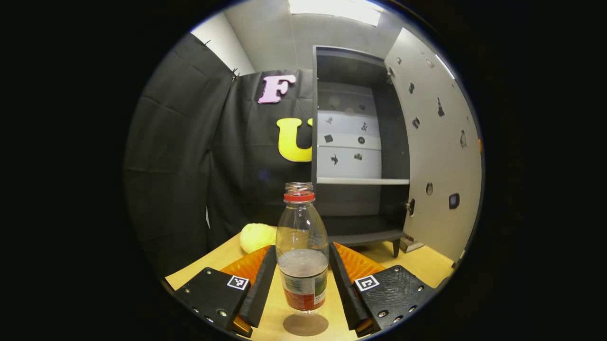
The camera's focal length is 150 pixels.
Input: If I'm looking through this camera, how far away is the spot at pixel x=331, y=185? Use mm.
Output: 697 mm
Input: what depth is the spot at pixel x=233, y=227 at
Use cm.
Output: 94.3 cm
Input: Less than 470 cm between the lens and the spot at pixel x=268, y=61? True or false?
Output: true
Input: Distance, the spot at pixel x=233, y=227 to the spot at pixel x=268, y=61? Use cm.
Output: 316.3 cm
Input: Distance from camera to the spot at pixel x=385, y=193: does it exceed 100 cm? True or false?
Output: false
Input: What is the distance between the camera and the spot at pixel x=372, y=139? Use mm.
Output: 695 mm
